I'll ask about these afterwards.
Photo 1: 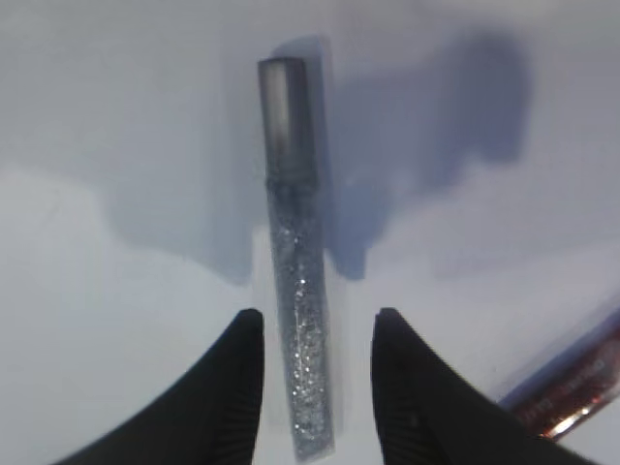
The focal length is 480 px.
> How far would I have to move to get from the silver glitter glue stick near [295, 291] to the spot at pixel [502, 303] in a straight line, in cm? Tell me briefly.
Roughly 7 cm.
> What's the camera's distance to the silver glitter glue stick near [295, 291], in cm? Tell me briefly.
14 cm.
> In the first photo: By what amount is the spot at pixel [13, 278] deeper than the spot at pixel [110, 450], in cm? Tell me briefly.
by 8 cm
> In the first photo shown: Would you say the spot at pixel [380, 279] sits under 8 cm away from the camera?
no
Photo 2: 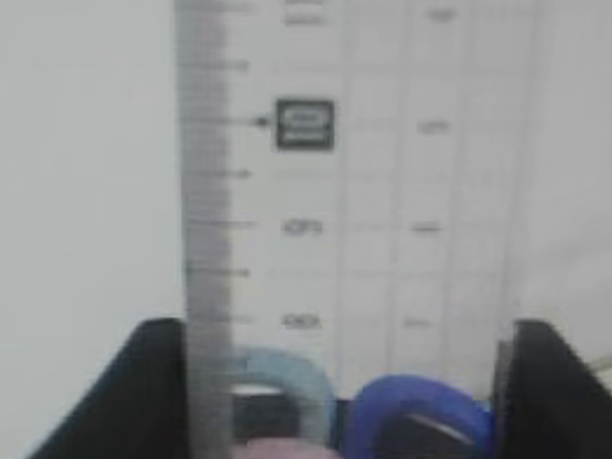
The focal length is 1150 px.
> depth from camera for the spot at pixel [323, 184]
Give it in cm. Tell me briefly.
I'd estimate 10 cm.
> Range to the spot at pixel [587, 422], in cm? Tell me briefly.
10 cm from the camera.
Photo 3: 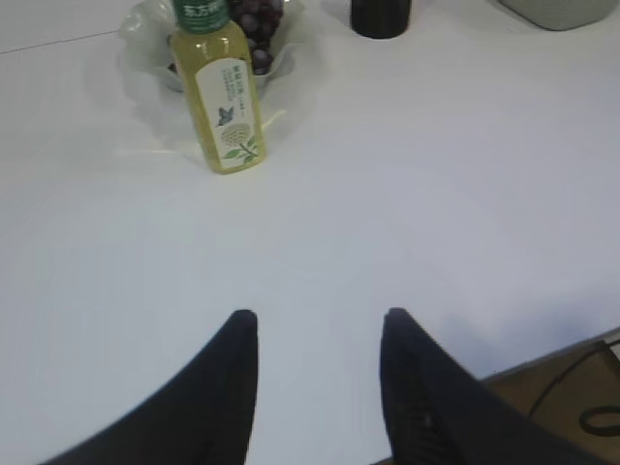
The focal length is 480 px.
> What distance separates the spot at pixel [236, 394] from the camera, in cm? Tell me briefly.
Close to 9 cm.
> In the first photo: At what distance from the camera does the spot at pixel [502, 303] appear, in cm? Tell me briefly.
15 cm or so.
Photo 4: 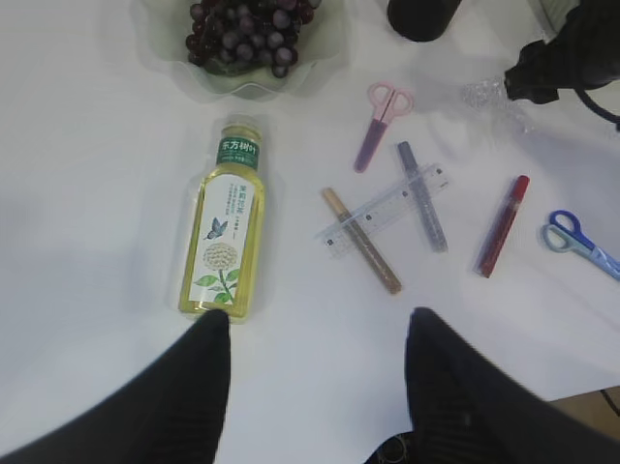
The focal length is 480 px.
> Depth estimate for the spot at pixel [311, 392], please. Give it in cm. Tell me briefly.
Approximately 44 cm.
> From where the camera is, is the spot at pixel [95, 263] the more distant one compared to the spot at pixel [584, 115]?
no
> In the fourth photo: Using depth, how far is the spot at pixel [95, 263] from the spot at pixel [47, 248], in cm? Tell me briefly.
Around 5 cm.
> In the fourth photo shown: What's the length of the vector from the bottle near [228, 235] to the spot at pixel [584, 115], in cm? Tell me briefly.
Roughly 47 cm.
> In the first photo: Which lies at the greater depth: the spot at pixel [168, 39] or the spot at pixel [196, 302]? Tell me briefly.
The more distant is the spot at pixel [196, 302].
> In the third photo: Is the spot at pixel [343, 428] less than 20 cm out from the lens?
no
